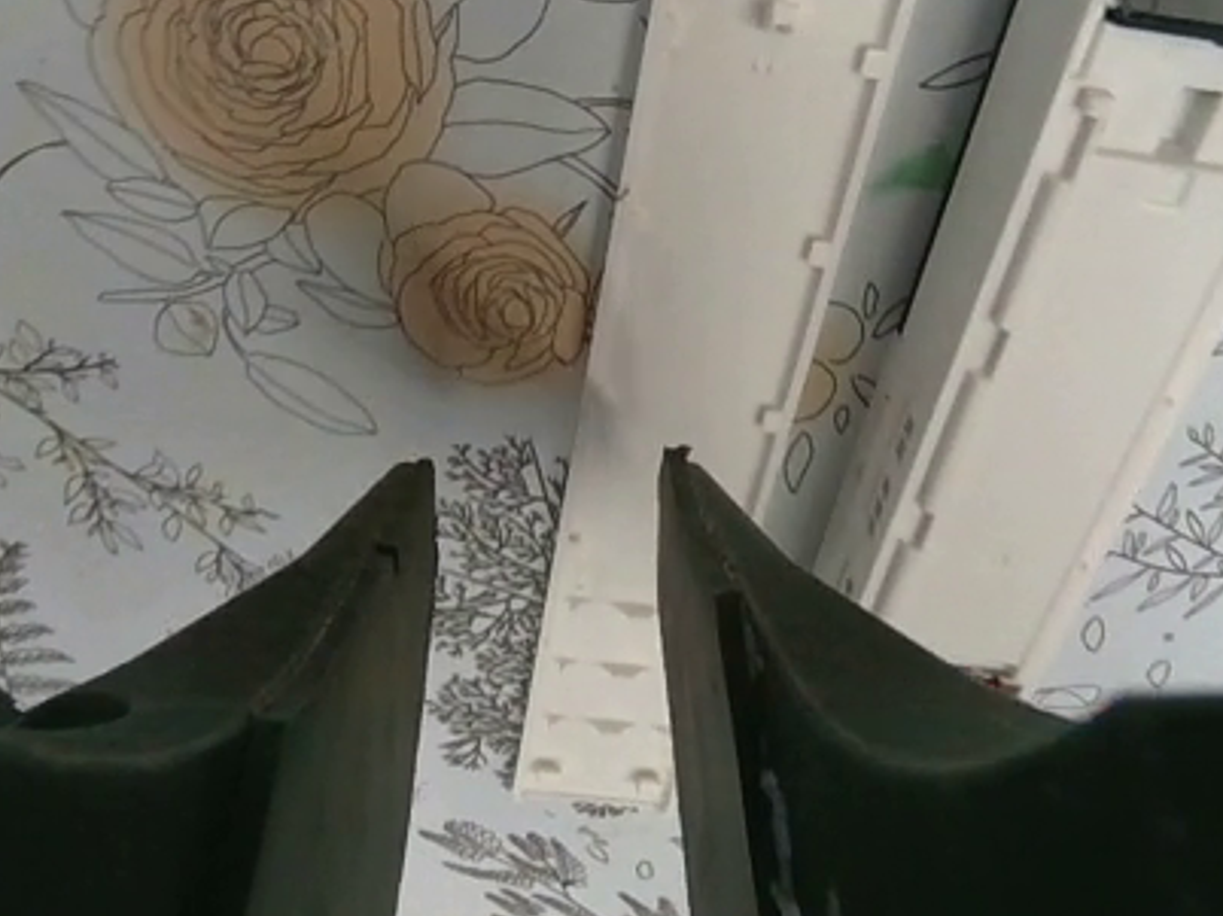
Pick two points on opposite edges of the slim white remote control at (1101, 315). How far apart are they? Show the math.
Actual size ≈ 3.2 cm
Opposite edges: (937, 232), (1200, 366)
Size in pixels = √((1200 - 937)² + (366 - 232)²) = 295 px
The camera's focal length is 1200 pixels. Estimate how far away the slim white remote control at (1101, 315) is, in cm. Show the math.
Depth = focal length · actual size / size in pixels = 1200 · 3.2 / 295 = 13.0 cm
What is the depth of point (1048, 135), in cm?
12.0
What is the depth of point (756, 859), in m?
0.073
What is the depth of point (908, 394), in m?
0.148
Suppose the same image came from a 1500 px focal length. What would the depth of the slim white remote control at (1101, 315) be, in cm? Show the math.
Depth = focal length · actual size / size in pixels = 1500 · 3.2 / 295 = 16.3 cm
